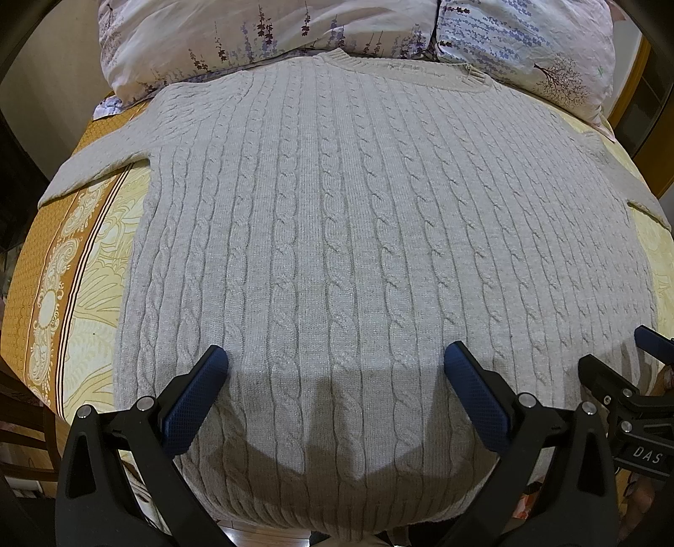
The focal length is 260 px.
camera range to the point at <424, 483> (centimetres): 8.4
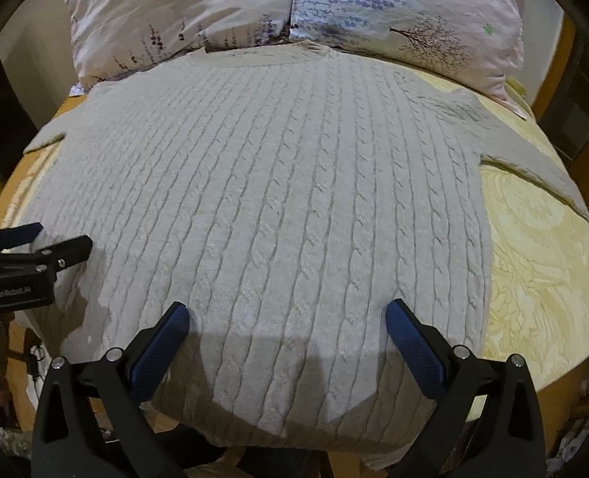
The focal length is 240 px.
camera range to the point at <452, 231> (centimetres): 12.2
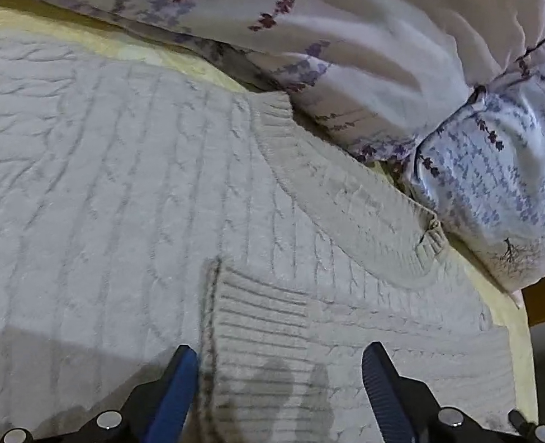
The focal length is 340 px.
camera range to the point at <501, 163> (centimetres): 25.9
